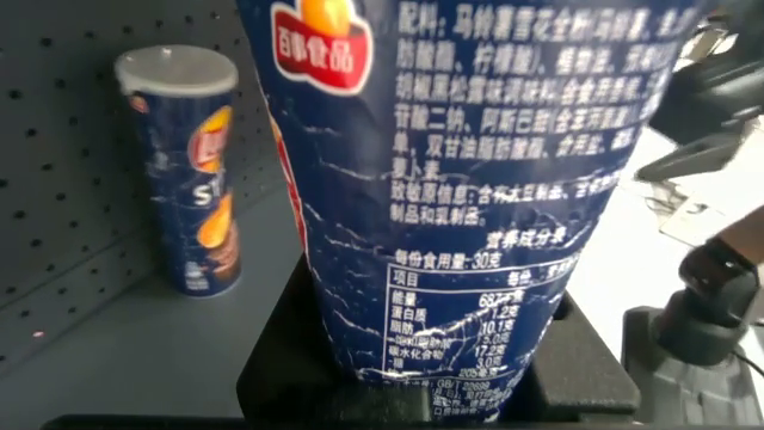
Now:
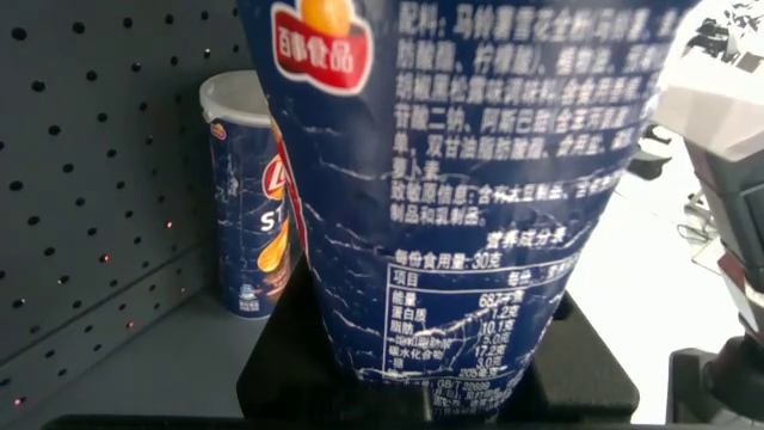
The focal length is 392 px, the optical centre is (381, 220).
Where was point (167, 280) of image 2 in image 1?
[110, 263]
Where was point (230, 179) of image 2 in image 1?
[157, 153]
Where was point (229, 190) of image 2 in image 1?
[157, 164]
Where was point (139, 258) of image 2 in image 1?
[77, 242]
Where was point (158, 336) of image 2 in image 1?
[105, 320]
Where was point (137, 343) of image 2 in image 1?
[84, 328]
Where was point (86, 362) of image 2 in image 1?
[27, 348]
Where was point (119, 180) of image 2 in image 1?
[43, 160]
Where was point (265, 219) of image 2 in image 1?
[199, 192]
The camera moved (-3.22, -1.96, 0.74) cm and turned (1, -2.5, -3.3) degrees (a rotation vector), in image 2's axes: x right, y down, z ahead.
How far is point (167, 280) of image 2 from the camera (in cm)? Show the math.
Match in image 1: (110, 263)
Lens distortion: small
Corrected for the turn = (110, 263) rotated by (-1, 2.5, 3.3) degrees = (132, 254)
Parallax in x = 132 - 167 = -35 px
Pixels from centre = 132 - 381 = -249 px
Depth = (focal length * move right - pixels from centre * move ahead) / parallax = (392 * (-3.22) - (-249) * 0.74) / (-35) = (-1262.24 - (-184.26)) / (-35) = -1077.98 / (-35) = 30.8 cm
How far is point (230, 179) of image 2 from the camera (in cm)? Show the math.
Match in image 1: (157, 153)
Lens distortion: small
Corrected for the turn = (157, 153) rotated by (-1, 2.5, 3.3) degrees = (184, 150)
Parallax in x = 184 - 230 = -46 px
Pixels from centre = 184 - 381 = -197 px
Depth = (focal length * move right - pixels from centre * move ahead) / parallax = (392 * (-3.22) - (-197) * 0.74) / (-46) = (-1262.24 - (-145.78)) / (-46) = -1116.46 / (-46) = 24.3 cm
